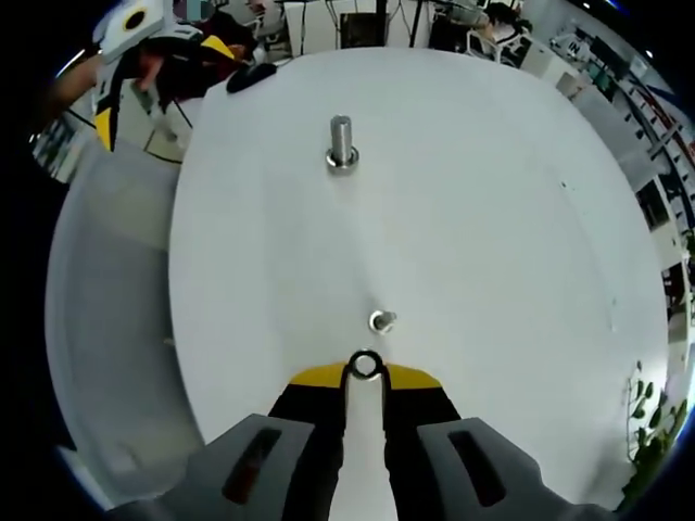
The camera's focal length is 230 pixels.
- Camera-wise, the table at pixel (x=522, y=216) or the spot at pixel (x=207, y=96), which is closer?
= table at pixel (x=522, y=216)
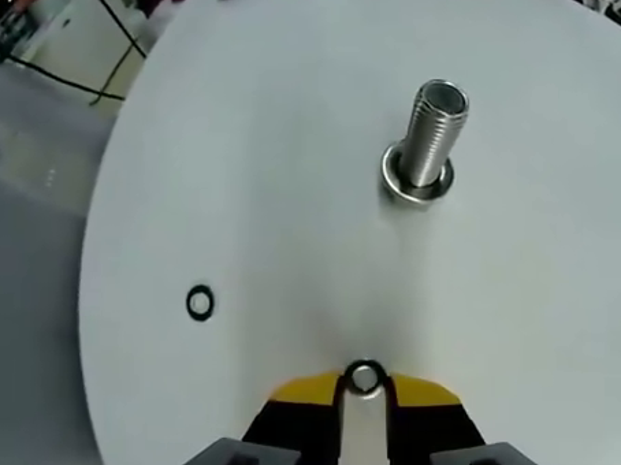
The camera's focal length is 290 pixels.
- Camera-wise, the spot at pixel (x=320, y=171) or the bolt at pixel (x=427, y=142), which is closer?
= bolt at pixel (x=427, y=142)
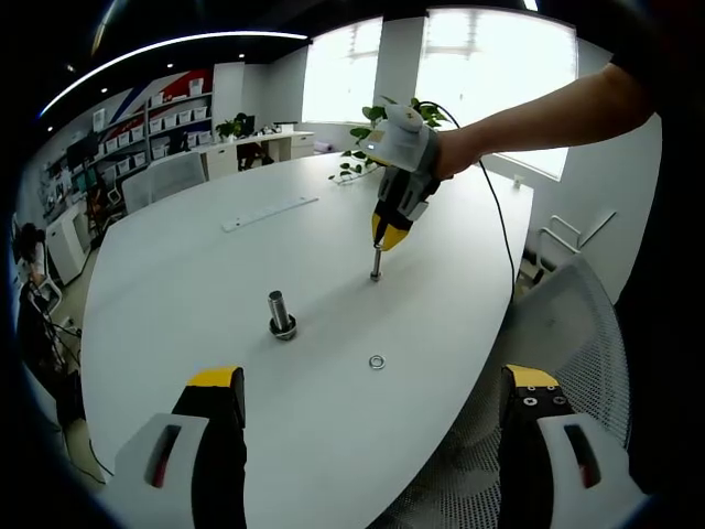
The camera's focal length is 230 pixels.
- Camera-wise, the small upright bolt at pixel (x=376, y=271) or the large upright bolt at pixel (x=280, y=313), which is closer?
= large upright bolt
